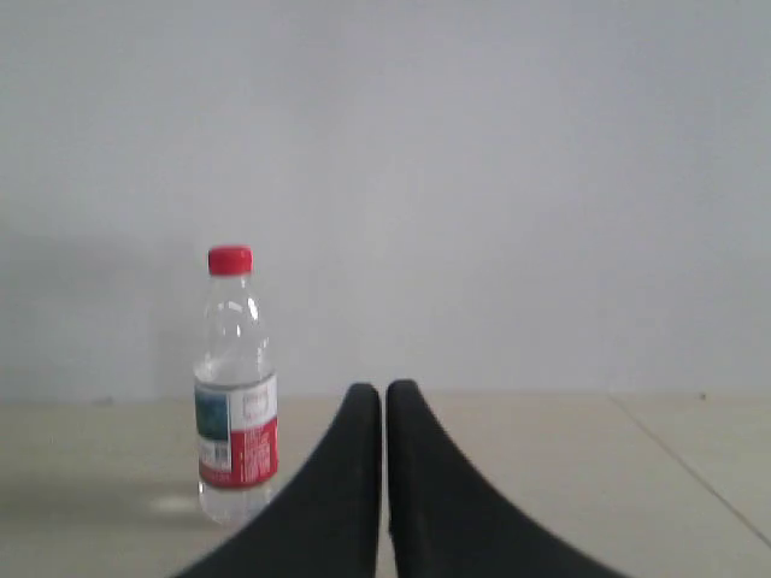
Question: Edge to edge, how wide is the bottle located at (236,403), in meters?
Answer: 0.059 meters

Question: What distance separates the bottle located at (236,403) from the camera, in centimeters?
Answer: 44.2 centimeters

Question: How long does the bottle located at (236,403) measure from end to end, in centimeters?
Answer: 22.4 centimeters

